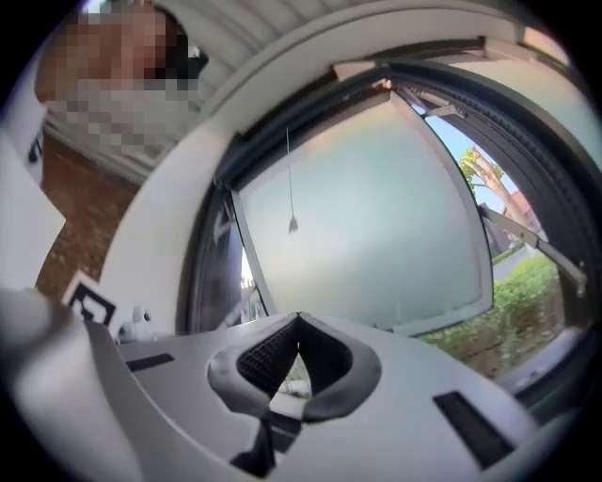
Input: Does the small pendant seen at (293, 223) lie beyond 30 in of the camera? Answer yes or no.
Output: no
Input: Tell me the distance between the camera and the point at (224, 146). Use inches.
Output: 31.3
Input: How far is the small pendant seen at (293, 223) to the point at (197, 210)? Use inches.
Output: 16.6
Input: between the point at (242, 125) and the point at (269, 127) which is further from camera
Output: point at (242, 125)
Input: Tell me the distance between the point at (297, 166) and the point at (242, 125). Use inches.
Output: 35.1
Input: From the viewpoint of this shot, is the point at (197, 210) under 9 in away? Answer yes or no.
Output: no
